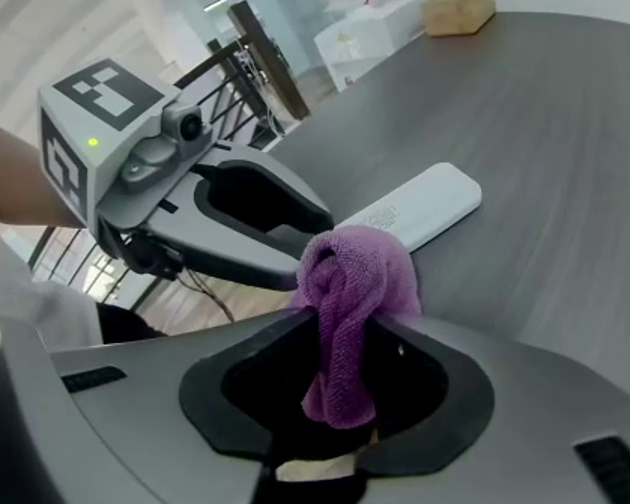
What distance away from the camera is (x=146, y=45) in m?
2.531

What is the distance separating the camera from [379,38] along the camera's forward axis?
36.9 centimetres

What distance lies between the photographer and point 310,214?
161 millimetres

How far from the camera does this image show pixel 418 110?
0.731 feet

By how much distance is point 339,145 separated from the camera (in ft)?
0.867

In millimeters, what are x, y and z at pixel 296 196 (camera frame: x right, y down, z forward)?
(-13, -39, 160)

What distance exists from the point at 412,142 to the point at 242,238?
0.193 m

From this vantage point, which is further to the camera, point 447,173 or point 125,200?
point 447,173

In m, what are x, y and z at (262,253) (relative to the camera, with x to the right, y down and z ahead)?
(-0.029, 0.001, 0.124)

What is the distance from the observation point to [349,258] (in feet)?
0.335

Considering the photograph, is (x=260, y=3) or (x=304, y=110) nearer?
(x=304, y=110)

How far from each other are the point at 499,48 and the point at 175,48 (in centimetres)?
471.9

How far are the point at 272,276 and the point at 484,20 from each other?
0.659m

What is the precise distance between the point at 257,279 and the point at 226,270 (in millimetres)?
18

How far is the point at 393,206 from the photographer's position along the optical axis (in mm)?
157

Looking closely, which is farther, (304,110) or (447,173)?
(304,110)

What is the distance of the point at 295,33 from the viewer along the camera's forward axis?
2.913m
